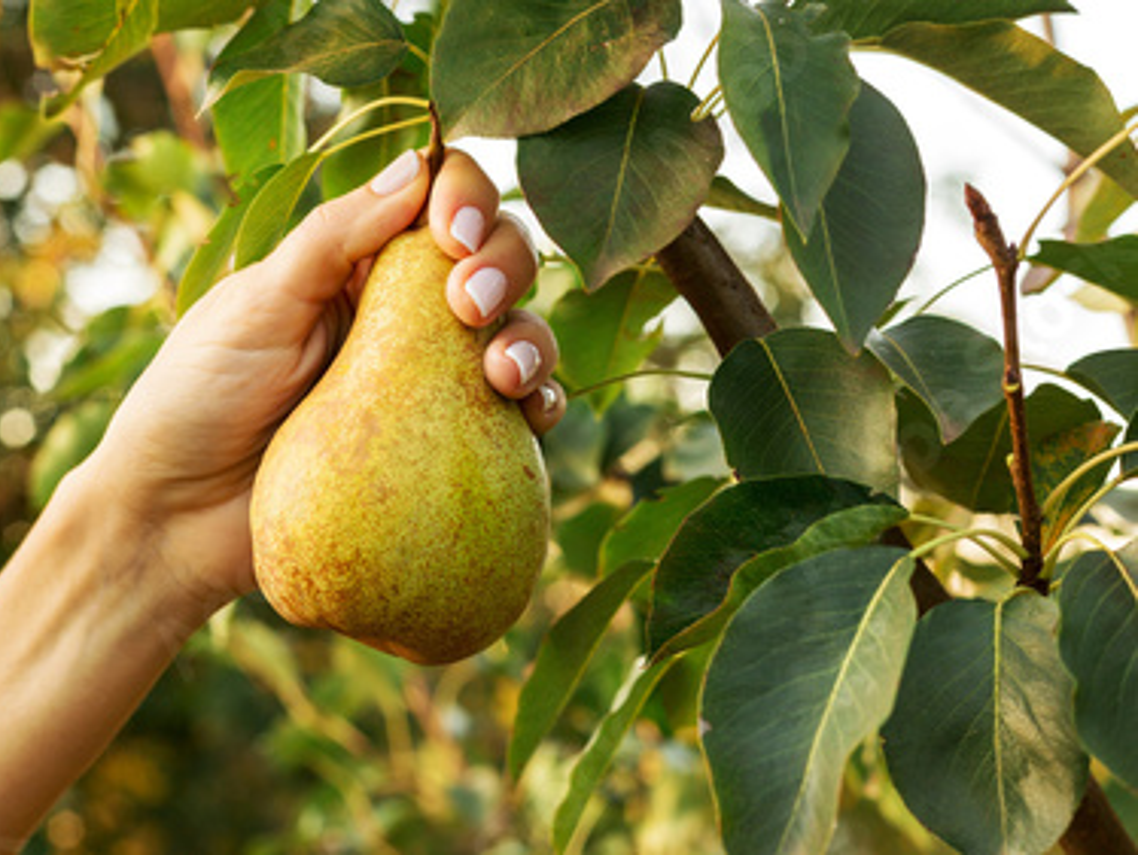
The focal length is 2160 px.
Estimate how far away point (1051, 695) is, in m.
0.537
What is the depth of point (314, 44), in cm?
62.1
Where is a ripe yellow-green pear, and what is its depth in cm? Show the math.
Location: (403, 479)
Edge pixels: (400, 655), (412, 229)
Span in the image = sqrt((412 - 400)^2 + (655 - 229)^2) = 426 px
True span: about 11.8 cm
Distance from the camera = focal length * true span / span in the image = 2160 * 11.8 / 426 = 59.8 cm
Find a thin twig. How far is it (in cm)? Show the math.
Location: (1011, 387)
Edge pixels: (972, 187), (1039, 591)
Span in the image = sqrt((1039 - 972)^2 + (591 - 187)^2) = 410 px
True span: about 10.1 cm
Distance from the camera = focal length * true span / span in the image = 2160 * 10.1 / 410 = 53.2 cm
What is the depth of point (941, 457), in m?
0.633
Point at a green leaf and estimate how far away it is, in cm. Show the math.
Location: (865, 220)
Edge pixels: (844, 342), (886, 98)
Span in the image = sqrt((886 - 844)^2 + (342 - 98)^2) = 248 px
True span: about 6.4 cm
Distance from the camera = focal length * true span / span in the image = 2160 * 6.4 / 248 = 55.7 cm
